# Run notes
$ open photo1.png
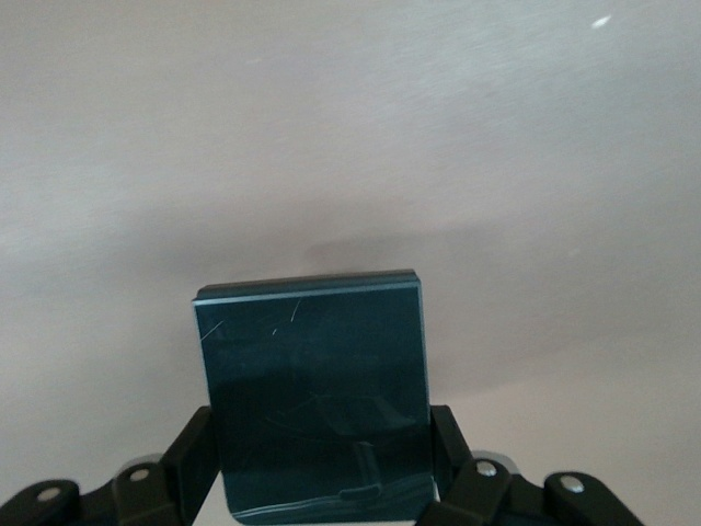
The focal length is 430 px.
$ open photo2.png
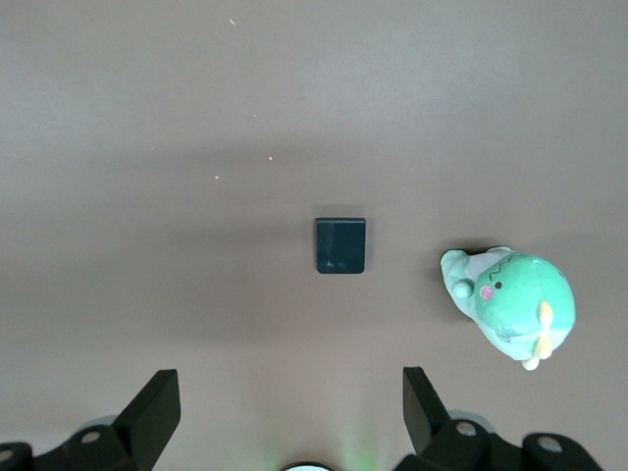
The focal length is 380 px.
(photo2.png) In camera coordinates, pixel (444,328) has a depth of 23.9 inches.
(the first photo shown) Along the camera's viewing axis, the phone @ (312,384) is 5.1 inches out.
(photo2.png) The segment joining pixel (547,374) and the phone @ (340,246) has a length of 16.3 inches.
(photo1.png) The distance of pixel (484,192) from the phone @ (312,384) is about 4.5 inches.
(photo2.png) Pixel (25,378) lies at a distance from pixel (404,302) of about 26.9 inches.
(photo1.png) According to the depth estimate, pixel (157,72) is 6.7 inches from the camera.
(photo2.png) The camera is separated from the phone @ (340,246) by 21.9 inches.
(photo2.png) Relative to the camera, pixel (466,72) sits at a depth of 19.1 inches.
